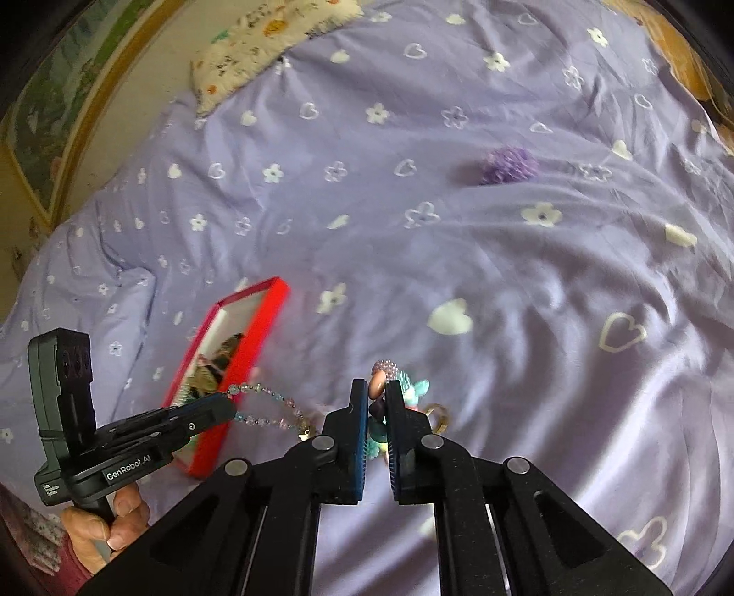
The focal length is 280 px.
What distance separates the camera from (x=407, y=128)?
42.3 centimetres

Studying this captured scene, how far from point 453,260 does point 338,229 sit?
0.669 feet

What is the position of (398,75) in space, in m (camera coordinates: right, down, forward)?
(0.045, -0.417, 0.361)

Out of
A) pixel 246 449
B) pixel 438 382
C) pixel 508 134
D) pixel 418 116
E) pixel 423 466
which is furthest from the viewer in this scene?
pixel 418 116

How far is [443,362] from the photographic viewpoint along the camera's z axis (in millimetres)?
203

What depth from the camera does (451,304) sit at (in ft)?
0.765

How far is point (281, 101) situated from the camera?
439 millimetres

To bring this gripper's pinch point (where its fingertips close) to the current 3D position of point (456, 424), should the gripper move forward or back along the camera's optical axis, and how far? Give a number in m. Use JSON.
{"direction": "forward", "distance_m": 0.034}

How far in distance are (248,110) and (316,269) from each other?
432 millimetres

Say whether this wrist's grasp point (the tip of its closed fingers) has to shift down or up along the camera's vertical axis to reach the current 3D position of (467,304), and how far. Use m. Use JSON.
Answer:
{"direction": "up", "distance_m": 0.045}

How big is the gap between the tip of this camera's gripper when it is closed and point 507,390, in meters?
0.090

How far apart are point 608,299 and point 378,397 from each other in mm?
179

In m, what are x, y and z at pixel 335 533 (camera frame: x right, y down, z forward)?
(-0.024, 0.141, 0.140)

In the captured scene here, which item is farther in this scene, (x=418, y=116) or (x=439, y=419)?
(x=418, y=116)

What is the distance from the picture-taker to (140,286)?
2.194ft

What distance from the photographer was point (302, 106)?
44.3 centimetres

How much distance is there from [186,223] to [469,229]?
0.654 metres

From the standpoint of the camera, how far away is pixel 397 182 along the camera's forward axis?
1.332 ft

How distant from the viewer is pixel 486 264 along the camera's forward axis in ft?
0.770

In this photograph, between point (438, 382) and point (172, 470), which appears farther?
point (172, 470)

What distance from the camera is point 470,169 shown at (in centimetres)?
34.3

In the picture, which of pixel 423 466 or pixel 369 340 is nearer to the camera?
pixel 423 466

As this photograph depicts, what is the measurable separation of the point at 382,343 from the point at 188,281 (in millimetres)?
632

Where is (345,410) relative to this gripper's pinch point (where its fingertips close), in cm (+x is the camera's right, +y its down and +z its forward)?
(-1.1, -0.3, -3.4)

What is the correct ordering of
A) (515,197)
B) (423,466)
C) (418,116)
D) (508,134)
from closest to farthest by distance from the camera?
(423,466)
(515,197)
(508,134)
(418,116)

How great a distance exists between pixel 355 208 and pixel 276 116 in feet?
1.003

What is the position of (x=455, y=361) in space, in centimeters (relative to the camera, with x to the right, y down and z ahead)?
(6.0, 3.4, 19.8)
